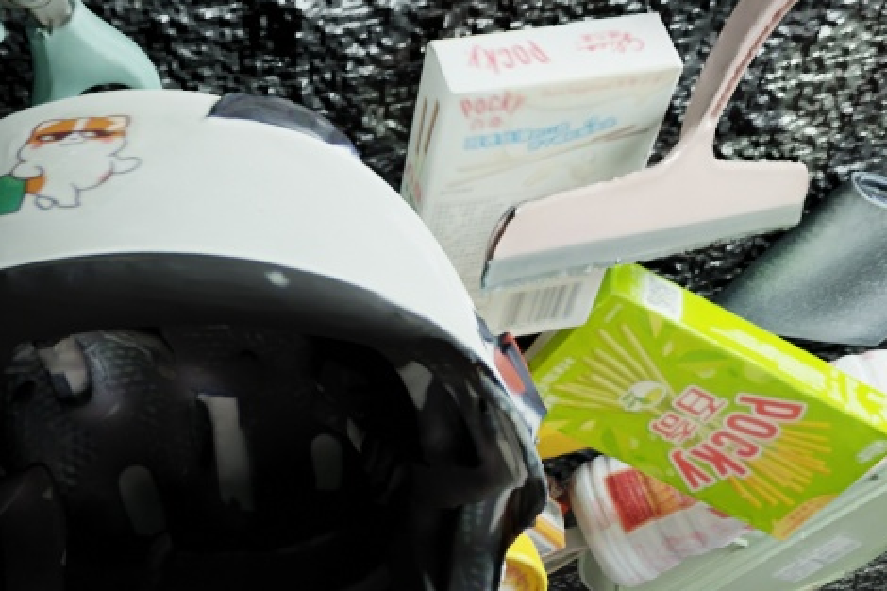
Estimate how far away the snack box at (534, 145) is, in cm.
64.6
